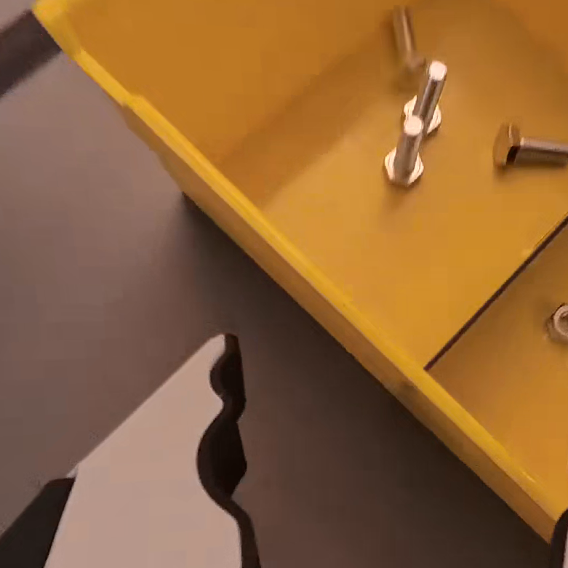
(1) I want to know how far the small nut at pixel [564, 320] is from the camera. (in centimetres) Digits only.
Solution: 25.5
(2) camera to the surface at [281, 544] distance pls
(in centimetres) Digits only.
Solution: 23.4
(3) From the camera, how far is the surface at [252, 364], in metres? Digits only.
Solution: 0.259
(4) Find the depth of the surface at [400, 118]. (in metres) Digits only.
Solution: 0.290
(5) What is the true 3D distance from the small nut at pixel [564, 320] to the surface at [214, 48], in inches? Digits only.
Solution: 7.1
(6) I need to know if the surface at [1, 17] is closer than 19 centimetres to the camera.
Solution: no
